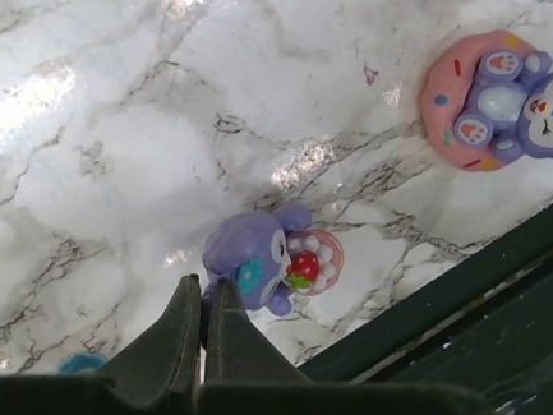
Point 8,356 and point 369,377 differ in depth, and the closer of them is point 8,356.
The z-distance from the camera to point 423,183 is 10.0 inches.
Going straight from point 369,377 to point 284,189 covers 4.6 inches.
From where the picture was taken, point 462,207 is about 10.3 inches away.
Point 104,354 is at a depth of 9.1 inches.
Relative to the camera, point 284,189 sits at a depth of 9.3 inches.
